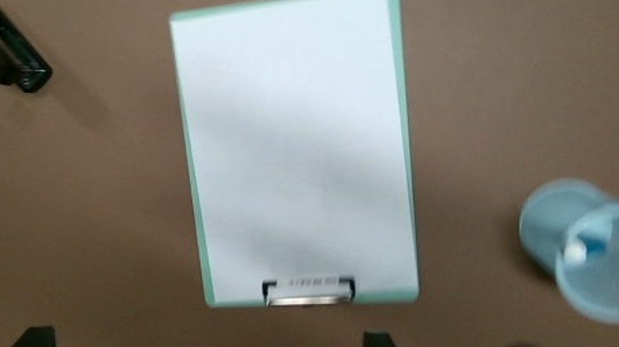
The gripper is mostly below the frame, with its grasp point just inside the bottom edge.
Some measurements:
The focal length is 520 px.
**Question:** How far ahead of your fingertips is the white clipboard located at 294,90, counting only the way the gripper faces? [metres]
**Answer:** Roughly 0.360 m.

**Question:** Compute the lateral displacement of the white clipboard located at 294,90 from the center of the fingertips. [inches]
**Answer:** Right: 2.3 in.

